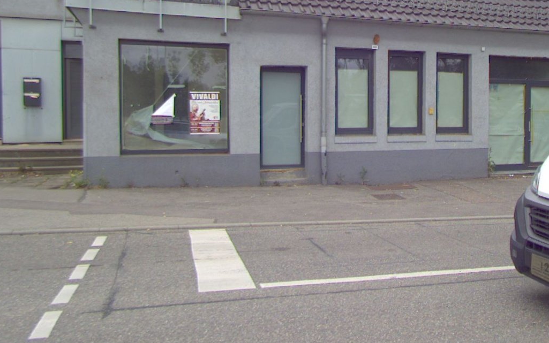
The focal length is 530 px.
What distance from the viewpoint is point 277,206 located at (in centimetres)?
865

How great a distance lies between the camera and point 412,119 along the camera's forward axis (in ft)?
39.8

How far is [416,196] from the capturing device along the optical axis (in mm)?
9667

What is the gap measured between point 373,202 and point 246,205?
2.21m

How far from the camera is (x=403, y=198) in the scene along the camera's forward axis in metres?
9.47

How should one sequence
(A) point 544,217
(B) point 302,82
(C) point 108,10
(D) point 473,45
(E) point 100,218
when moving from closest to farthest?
1. (A) point 544,217
2. (E) point 100,218
3. (C) point 108,10
4. (B) point 302,82
5. (D) point 473,45

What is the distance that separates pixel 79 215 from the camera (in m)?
7.70

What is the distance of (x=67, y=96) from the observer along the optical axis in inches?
581

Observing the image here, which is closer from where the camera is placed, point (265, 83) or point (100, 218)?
point (100, 218)

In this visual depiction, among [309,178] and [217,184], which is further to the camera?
[309,178]

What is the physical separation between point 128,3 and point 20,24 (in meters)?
5.09

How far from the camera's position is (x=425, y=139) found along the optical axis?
12057mm

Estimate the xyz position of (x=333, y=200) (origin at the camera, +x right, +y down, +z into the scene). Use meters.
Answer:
(1.03, 0.48, 9.17)

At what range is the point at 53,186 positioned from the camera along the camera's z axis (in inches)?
389

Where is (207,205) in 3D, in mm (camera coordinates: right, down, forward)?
(-1023, 508, 8649)

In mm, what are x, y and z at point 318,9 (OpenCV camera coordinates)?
(921, -3240, 10791)

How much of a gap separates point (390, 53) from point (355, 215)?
517 centimetres

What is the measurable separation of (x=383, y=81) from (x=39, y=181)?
23.6 ft

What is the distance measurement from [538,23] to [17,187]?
11.7m

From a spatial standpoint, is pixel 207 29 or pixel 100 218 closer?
pixel 100 218

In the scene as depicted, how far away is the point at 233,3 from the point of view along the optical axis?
34.8ft

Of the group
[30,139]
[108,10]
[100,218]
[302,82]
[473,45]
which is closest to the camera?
[100,218]

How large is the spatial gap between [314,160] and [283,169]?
702 mm
